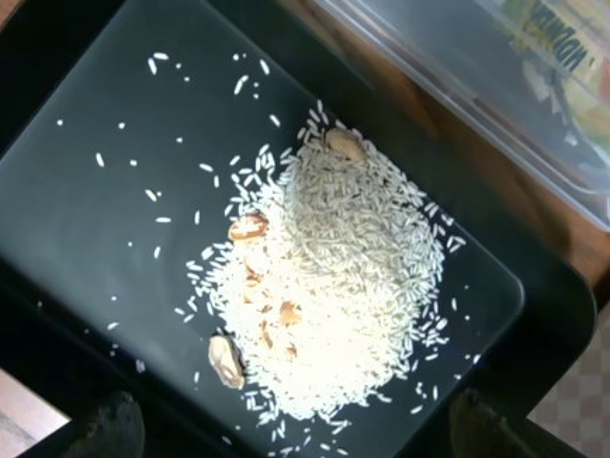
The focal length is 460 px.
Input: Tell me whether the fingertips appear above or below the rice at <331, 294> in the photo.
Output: The fingertips appear below the rice at <331, 294> in the photo.
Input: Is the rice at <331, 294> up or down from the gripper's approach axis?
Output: It's down.
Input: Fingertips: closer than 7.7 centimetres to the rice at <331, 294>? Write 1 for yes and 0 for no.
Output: 0
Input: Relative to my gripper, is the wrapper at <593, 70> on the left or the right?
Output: Right!
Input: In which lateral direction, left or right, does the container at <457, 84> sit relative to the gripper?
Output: Right for the container at <457, 84>.
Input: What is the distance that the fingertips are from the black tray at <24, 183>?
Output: It measures 18.8 centimetres.
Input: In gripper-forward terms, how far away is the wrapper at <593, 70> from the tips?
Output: Around 10.4 centimetres to go.
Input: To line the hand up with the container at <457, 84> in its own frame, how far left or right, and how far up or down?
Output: You'd move 7.9 centimetres right and 4.9 centimetres up.
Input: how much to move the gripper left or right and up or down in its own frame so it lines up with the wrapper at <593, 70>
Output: Shift 10.8 centimetres right and 6.0 centimetres up.
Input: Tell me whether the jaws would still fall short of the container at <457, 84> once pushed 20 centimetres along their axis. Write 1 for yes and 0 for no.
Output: 0
